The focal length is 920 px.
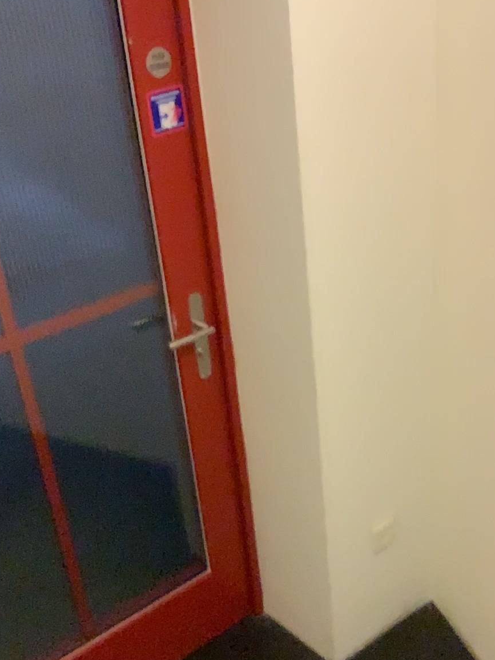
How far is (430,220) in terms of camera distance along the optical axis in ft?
6.97

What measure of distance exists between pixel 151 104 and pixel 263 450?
2.96ft

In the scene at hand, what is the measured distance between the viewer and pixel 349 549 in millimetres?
2346

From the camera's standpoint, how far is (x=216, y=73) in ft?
6.40

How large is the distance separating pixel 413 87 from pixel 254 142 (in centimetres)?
35

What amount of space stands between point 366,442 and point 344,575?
15.2 inches

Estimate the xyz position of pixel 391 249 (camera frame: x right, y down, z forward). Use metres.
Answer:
(0.33, -0.18, 2.08)

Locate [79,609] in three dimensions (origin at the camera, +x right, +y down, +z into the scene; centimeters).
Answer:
(-51, 85, 277)

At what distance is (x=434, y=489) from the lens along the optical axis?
2.48 meters

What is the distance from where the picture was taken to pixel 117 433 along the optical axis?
11.7 ft

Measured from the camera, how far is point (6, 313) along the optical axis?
2072 mm

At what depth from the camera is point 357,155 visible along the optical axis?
1.94 metres

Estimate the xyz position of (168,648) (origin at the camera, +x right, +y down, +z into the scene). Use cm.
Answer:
(-22, 89, 253)

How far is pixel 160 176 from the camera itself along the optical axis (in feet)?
6.86

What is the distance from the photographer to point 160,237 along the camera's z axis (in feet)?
6.96
